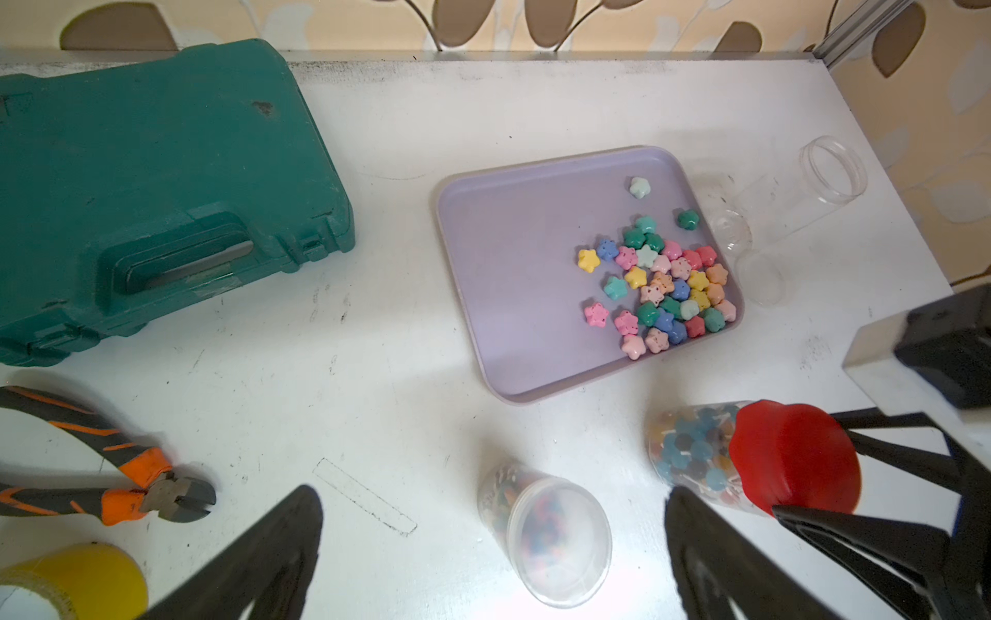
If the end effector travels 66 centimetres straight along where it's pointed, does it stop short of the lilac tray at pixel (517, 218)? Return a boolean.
false
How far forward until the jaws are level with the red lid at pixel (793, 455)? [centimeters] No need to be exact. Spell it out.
eight centimetres
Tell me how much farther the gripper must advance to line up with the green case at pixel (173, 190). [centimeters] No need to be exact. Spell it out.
twenty centimetres
